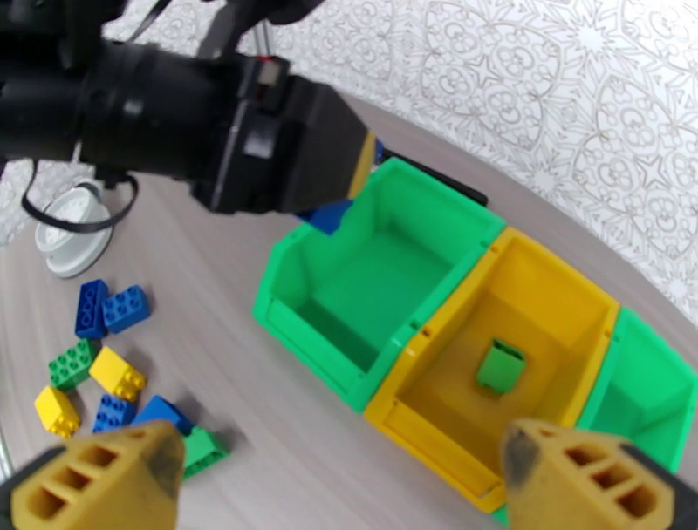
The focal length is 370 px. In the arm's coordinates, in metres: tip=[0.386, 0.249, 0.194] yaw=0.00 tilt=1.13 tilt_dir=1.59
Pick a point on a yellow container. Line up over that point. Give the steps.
Yellow container: pixel (524, 306)
Spot straight below the gripper: (360, 483)
Error right in the image ≈ 0.153 m
Error up in the image ≈ 0.138 m
Image right, in the arm's axes = (cos(yaw), sin(yaw)) = (cos(0.00), sin(0.00)) = (1.000, 0.000)
Image up, in the arm's axes = (-sin(yaw), cos(yaw)) = (0.000, 1.000)
Move = error right · image right + error up · image up = 0.153 · (1.000, 0.000) + 0.138 · (0.000, 1.000) = (0.153, 0.138) m
Goal = tip + move = (0.386, 0.249) + (0.153, 0.138) = (0.539, 0.387) m
Distance to move = √(0.153² + 0.138²) = 0.206 m
Lined up already (within 0.02 m)? 0.206 ≥ 0.02, so no
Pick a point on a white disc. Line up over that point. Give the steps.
White disc: pixel (79, 250)
Spot straight below the gripper: (360, 483)
Error right in the image ≈ -0.329 m
Error up in the image ≈ 0.214 m
Image right, in the arm's axes = (cos(yaw), sin(yaw)) = (cos(0.00), sin(0.00)) = (1.000, 0.000)
Image up, in the arm's axes = (-sin(yaw), cos(yaw)) = (0.000, 1.000)
Move = error right · image right + error up · image up = -0.329 · (1.000, 0.000) + 0.214 · (0.000, 1.000) = (-0.329, 0.214) m
Goal = tip + move = (0.386, 0.249) + (-0.329, 0.214) = (0.057, 0.463) m
Distance to move = √((-0.329)² + 0.214²) = 0.392 m
Lined up already (within 0.02 m)? 0.392 ≥ 0.02, so no
